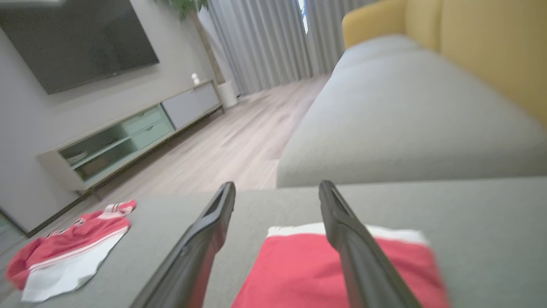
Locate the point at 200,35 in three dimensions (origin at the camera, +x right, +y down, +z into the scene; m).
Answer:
(-1.020, -1.885, 2.877)

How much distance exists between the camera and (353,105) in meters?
0.630

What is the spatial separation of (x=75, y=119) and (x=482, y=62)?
268.8cm

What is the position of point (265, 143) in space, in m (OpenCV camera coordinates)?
(-0.064, -0.214, 1.616)

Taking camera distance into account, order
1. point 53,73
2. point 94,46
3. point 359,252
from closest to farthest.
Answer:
point 359,252 → point 53,73 → point 94,46

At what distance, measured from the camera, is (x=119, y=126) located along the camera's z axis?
1860mm

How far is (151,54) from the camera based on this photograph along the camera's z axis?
2.365 m

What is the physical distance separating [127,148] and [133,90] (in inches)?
27.75

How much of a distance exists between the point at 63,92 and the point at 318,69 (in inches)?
120.51

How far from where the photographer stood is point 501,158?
342mm

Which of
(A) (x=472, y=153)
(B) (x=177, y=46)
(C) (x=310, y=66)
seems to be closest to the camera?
(A) (x=472, y=153)

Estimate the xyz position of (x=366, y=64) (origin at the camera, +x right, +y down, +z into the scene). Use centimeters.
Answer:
(47.5, -55.0, 107.3)

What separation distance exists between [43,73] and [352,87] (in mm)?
2274

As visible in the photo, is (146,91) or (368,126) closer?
(368,126)

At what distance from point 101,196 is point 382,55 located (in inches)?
93.34

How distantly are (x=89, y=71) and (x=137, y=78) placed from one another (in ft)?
1.710

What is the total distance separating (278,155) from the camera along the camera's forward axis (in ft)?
4.525

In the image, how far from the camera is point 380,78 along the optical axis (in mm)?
776

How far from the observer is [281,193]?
0.374 metres

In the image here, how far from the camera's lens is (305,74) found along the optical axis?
3.356m

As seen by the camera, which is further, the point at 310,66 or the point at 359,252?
the point at 310,66

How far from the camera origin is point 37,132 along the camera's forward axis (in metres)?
1.574

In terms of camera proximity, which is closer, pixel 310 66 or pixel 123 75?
pixel 123 75
